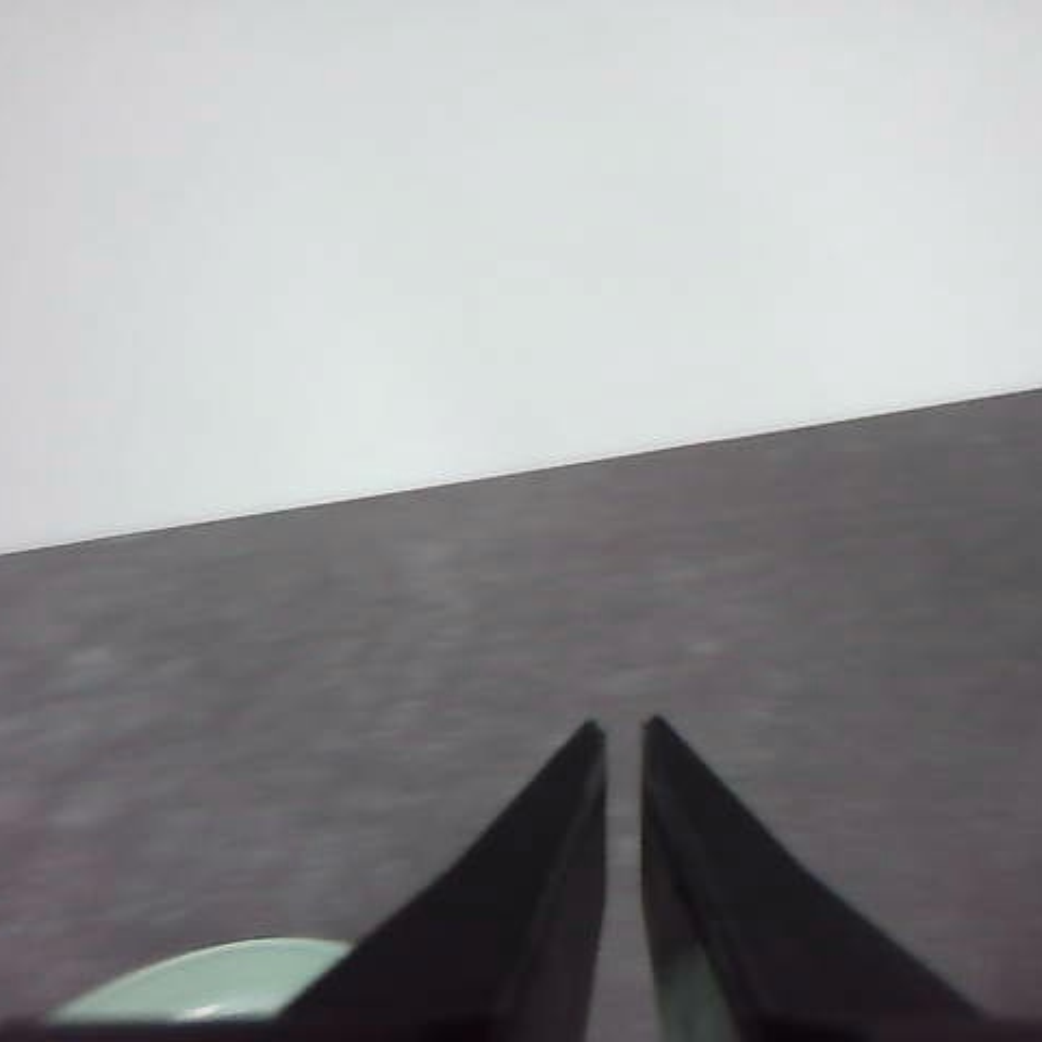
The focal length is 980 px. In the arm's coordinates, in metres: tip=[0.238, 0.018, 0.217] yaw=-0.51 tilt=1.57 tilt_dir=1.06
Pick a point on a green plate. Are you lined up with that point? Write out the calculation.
Green plate: at (246, 977)
Spot straight below the gripper: below the picture
Offset right in the picture: about -0.178 m
Offset up in the picture: about 0.160 m
Picture right, in the arm's axes = (cos(yaw), sin(yaw)) = (cos(-0.51), sin(-0.51)) = (0.873, -0.488)
Picture up, in the arm's axes = (-sin(yaw), cos(yaw)) = (0.488, 0.873)
Move = offset right * picture right + offset up * picture up = -0.178 * (0.873, -0.488) + 0.160 * (0.488, 0.873) = (-0.077, 0.227) m
Target = tip + move = (0.238, 0.018) + (-0.077, 0.227) = (0.161, 0.245) m
Length of the move = sqrt((-0.077)^2 + 0.227^2) = 0.240 m
Lined up (within 0.02 m)? 0.240 >= 0.02, so no
